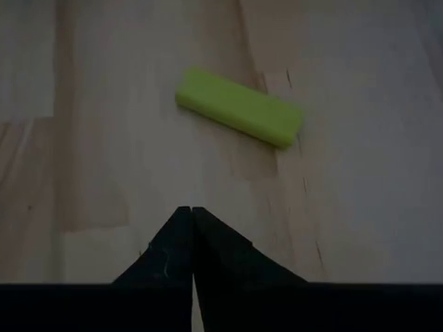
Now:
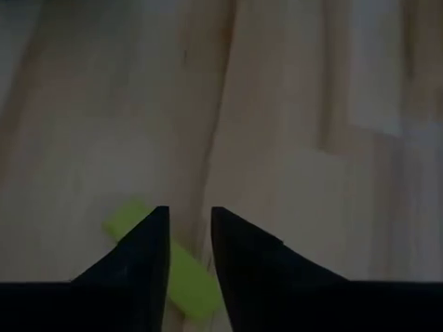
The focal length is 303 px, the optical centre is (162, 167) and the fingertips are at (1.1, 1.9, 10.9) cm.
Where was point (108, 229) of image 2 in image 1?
[181, 99]
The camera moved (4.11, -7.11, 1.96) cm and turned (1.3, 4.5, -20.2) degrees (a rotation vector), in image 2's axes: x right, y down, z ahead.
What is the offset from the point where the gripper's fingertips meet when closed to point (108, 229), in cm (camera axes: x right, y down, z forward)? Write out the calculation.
Match in image 1: (181, 99)
Lens distortion: small
Corrected for the turn = (181, 99) rotated by (-1.3, -4.5, 20.2) degrees = (179, 113)
Disparity in y = 113 - 229 = -116 px
Pixels from centre = 113 - 167 = -54 px
Depth = (focal length * move down - pixels from centre * move ahead) / disparity = (303 * (-7.11) - (-54) * 1.96) / (-116) = (-2154.33 - (-105.84)) / (-116) = -2048.49 / (-116) = 17.7 cm
Right of the camera = (x - centre x) * depth / focal length = (108 - 162) * 17.7 / 303 = -3.2 cm
Down from the camera = (y - centre y) * depth / focal length = (229 - 167) * 17.7 / 303 = 3.6 cm
From the fingertips = (right, down, depth) - fingertips = (-3.2, 3.6, 17.7) - (1.1, 1.9, 10.9) = (-4.3, 1.7, 6.8) cm
Would closing now pinch that exact spot? no
